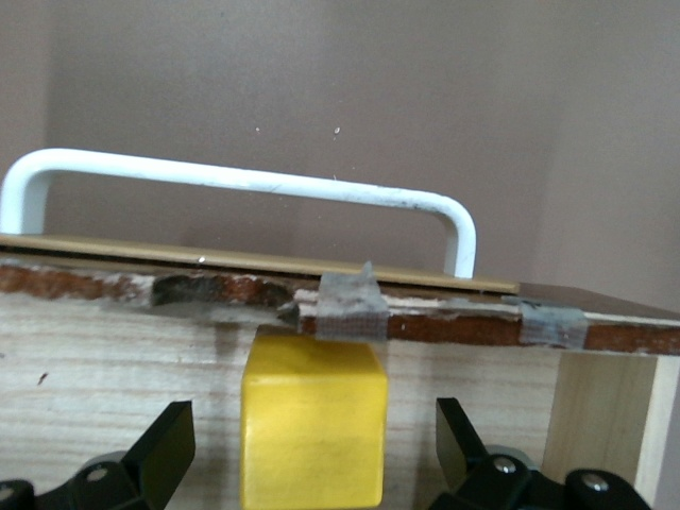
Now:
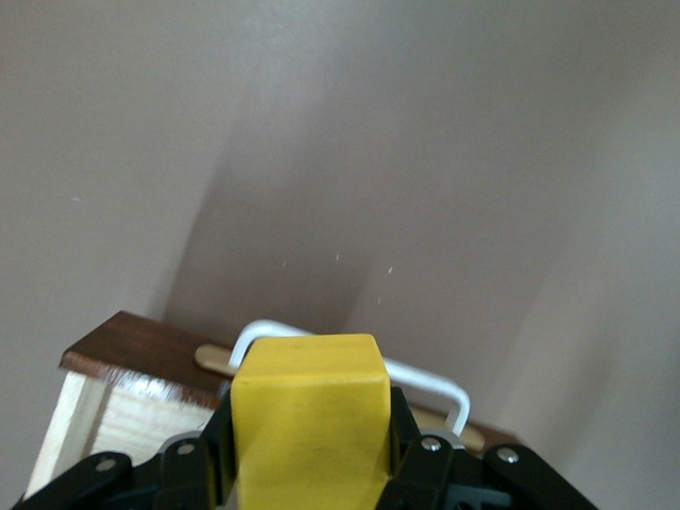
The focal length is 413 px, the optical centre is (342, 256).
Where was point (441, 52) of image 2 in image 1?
out of view
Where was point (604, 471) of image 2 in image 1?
out of view
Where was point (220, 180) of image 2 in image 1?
[59, 58]
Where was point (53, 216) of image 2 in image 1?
out of view
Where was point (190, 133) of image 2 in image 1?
out of view
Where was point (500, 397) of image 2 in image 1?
[550, 278]
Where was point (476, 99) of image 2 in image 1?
out of view
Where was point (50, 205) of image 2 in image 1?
out of view
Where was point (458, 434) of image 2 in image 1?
[466, 279]
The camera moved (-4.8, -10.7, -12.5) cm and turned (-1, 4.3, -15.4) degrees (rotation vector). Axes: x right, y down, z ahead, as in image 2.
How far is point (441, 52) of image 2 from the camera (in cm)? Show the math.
In image 1: out of view, so can't triangulate
Depth: about 37.1 cm
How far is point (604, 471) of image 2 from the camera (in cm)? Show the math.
In image 1: out of view, so can't triangulate
Depth: about 50.1 cm
